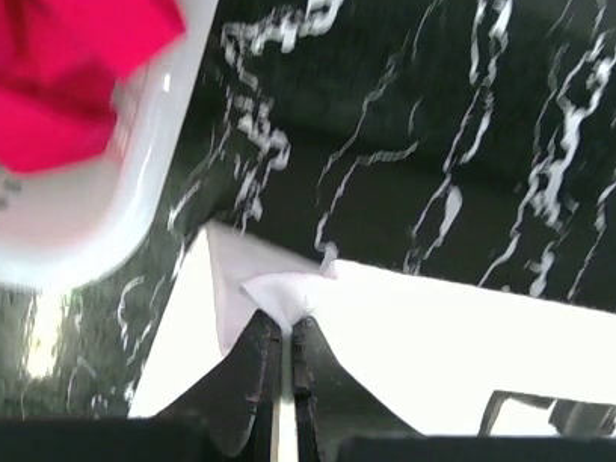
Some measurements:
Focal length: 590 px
Looking at the point at 162,32 and the point at 358,187, what sits nearer the lens is the point at 162,32.
With the point at 289,396 set to zero depth, the point at 129,181 sits at 83mm.
The straight-line distance between the point at 162,32 and the point at 129,181 is 49mm.
Measured from the camera, the point at 423,150 is 309mm away.
The 3D distance between the point at 369,79 and the point at 591,133 comes to 129mm.
